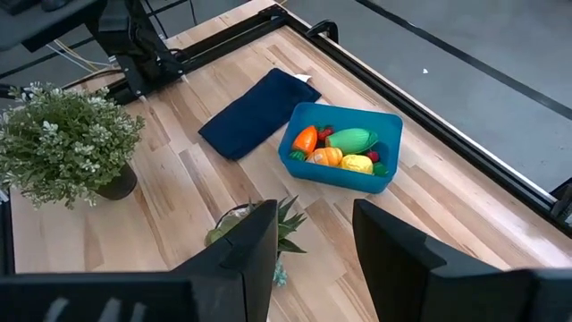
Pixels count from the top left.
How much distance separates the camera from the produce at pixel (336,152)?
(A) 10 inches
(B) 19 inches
B
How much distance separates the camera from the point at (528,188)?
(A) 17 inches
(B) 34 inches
A
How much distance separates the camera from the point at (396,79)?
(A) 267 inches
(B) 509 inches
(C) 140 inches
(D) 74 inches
D
